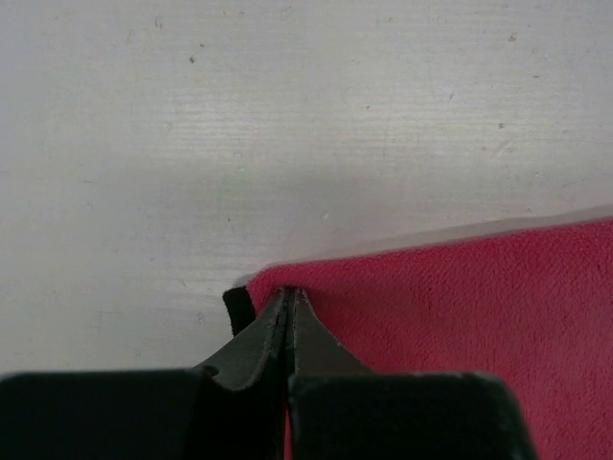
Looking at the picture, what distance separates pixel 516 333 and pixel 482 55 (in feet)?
0.35

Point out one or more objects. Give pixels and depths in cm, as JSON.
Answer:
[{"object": "pink-red towel", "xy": [479, 317], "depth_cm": 14.4}]

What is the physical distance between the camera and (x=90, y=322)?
160 millimetres

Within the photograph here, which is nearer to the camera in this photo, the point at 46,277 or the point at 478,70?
the point at 478,70

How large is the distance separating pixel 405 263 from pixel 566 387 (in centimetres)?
8.0

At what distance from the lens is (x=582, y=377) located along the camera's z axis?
14.3 cm

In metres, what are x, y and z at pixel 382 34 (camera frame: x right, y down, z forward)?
(0.026, -0.073, 0.137)

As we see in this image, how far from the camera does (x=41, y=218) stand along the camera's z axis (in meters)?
0.15

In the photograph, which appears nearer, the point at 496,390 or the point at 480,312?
the point at 496,390

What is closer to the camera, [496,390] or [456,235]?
[496,390]

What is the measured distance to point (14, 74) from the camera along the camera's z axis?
147 mm

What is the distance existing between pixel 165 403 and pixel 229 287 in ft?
0.41

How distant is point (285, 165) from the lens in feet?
0.48

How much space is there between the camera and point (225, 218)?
0.15 metres

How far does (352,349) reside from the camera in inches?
5.92

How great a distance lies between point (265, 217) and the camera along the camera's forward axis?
14.9 cm

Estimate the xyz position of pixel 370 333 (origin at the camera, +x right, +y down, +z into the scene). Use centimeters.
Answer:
(2.3, 4.0, 14.9)

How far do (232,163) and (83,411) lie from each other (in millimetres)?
123
